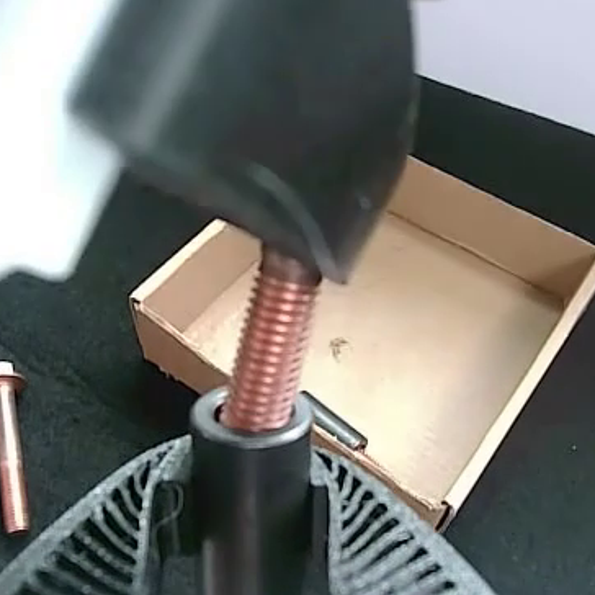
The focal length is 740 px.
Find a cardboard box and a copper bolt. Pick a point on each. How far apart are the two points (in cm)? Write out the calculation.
Cardboard box: at (466, 293), depth ≈ 36.6 cm
Copper bolt: at (2, 383), depth ≈ 31.8 cm
Difference in the image plane ≈ 21.5 cm
Depth difference = 36.6 - 31.8 = 4.8 cm
Distance = √(difference in the image plane² + depth difference²) = √(21.5² + 4.8²) = 22.0 cm
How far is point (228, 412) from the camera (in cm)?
11.5
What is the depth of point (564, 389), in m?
0.340
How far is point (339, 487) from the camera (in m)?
0.118
